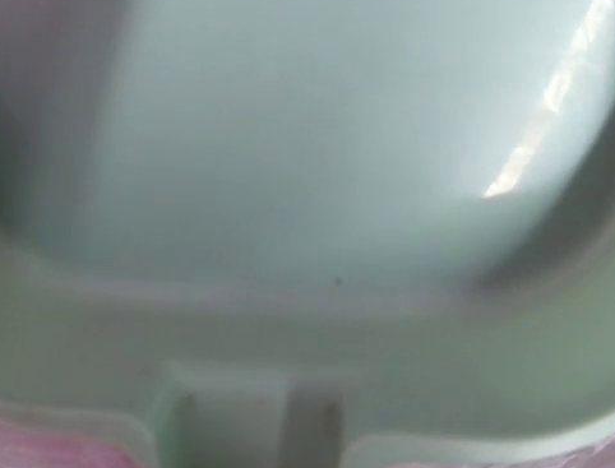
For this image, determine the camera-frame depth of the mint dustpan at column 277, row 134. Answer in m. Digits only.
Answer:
0.087
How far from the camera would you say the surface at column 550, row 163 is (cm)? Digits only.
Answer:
8.4
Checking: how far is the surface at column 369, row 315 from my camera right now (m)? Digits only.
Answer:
0.092
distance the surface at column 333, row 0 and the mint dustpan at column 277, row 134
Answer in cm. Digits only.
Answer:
2.4
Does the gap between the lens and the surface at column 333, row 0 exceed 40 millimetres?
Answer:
Yes
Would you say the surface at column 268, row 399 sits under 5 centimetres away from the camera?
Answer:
No
